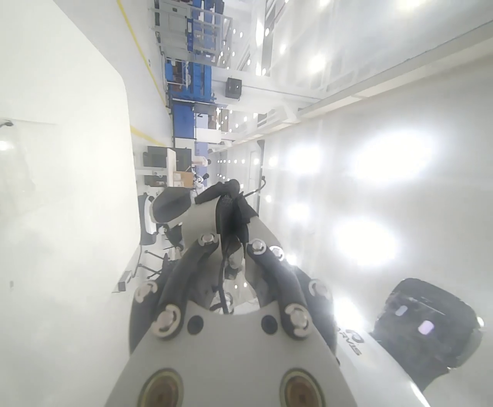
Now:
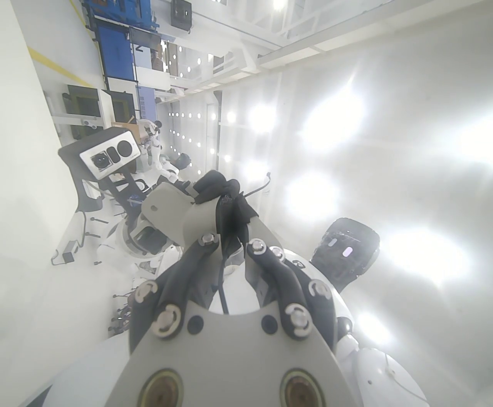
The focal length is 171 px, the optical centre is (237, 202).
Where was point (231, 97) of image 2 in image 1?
[273, 144]
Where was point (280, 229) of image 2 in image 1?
[330, 279]
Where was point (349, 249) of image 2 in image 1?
[429, 324]
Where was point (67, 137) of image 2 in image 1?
[141, 184]
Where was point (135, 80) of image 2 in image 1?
[194, 138]
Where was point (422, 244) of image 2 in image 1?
out of view
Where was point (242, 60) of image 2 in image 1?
[283, 114]
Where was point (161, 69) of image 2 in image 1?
[214, 128]
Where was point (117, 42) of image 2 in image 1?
[185, 113]
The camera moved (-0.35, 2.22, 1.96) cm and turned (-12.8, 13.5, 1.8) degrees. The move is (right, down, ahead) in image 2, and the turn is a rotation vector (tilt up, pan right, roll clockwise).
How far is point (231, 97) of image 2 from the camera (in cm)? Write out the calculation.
Same point in image 1: (273, 144)
Lens distortion: small
Without the rotation = (273, 144) rotated by (12.8, -13.5, -1.8) degrees = (231, 98)
Parallax in y = 98 - 97 = 1 px, too small to triangulate
Estimated depth ≈ 580.6 cm
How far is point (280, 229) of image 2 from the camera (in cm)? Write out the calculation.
Same point in image 1: (330, 279)
Lens distortion: small
Without the rotation = (330, 279) rotated by (12.8, -13.5, -1.8) degrees = (280, 230)
Parallax in y = 230 - 229 = 1 px, too small to triangulate
Estimated depth ≈ 478.1 cm
